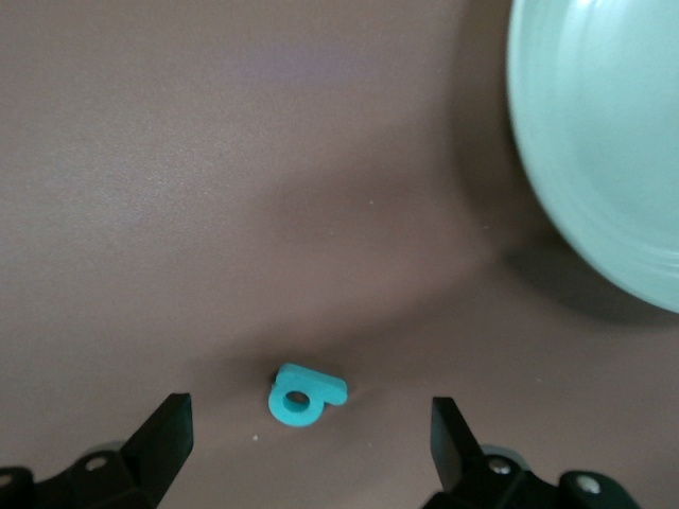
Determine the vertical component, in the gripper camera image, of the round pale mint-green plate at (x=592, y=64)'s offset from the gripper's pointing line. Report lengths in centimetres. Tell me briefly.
Target offset 13.3 cm up.
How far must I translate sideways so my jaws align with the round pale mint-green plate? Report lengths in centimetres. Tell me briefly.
10.6 cm to the right.
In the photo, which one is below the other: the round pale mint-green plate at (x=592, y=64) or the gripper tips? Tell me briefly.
In the photo, the gripper tips are below the round pale mint-green plate at (x=592, y=64).
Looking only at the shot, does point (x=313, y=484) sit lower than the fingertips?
Yes.
